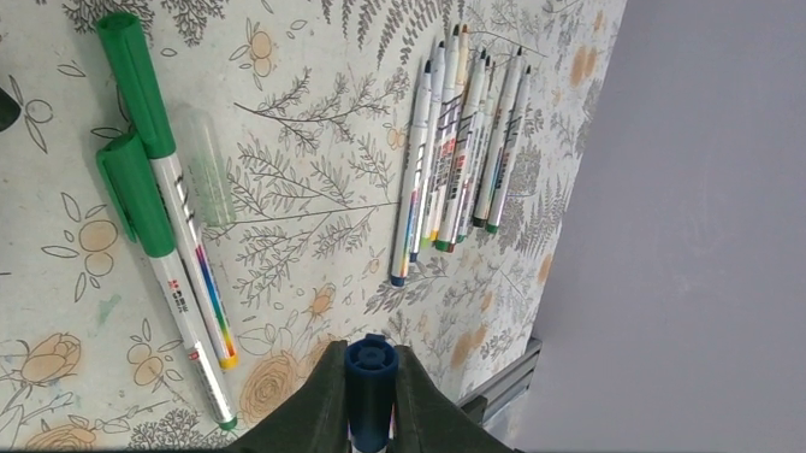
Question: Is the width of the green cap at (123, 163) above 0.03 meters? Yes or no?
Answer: No.

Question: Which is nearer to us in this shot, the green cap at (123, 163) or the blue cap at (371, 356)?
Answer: The blue cap.

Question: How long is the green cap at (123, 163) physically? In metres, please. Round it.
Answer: 0.04 meters.

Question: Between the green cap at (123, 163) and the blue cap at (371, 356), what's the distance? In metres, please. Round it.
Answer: 0.10 meters.

